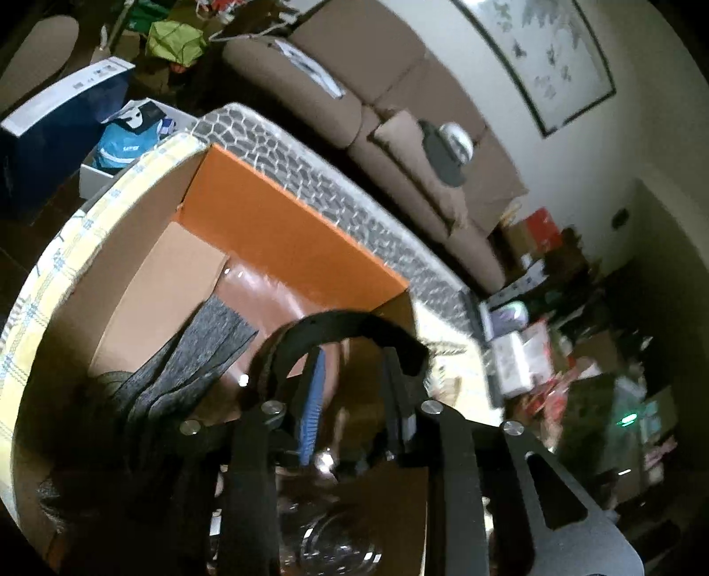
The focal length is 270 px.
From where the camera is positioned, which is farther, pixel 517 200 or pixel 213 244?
pixel 517 200

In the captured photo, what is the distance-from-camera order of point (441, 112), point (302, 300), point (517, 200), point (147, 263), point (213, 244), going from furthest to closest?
1. point (517, 200)
2. point (441, 112)
3. point (302, 300)
4. point (213, 244)
5. point (147, 263)

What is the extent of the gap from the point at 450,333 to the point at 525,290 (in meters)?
1.964

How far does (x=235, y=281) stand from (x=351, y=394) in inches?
5.89

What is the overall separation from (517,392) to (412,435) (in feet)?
2.398

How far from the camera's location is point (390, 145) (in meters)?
0.875

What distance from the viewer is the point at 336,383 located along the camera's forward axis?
0.258 m

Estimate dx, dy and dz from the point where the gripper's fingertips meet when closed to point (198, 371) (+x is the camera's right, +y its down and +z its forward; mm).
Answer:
(-97, 19, 17)

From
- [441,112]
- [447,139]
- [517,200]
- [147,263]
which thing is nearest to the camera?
[147,263]

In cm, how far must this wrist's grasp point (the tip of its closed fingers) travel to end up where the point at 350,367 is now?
14.3

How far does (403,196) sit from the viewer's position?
3.291 ft

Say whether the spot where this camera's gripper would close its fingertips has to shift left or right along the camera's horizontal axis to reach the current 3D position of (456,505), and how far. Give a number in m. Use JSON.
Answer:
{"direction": "right", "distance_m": 0.023}

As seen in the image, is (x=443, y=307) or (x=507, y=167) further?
(x=507, y=167)

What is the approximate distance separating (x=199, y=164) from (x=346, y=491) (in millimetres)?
299

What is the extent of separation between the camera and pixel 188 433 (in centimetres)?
6.3

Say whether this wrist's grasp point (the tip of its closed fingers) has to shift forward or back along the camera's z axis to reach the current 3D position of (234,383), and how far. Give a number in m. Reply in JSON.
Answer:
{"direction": "forward", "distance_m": 0.056}

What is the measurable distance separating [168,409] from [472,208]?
178.7cm

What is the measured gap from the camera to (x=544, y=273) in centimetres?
195.4

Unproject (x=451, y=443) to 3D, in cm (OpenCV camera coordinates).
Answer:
(2.8, 4.4, 6.3)

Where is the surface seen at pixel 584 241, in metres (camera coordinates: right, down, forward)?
(2.632, -0.505, 2.243)

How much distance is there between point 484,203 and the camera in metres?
1.564

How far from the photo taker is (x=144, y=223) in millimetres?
135

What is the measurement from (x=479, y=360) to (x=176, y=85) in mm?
1423

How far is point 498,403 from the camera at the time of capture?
0.585 metres

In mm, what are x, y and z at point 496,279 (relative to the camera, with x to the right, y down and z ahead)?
(873, -42, 1493)

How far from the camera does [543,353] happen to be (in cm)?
60.6

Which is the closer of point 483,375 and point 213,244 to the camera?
point 213,244
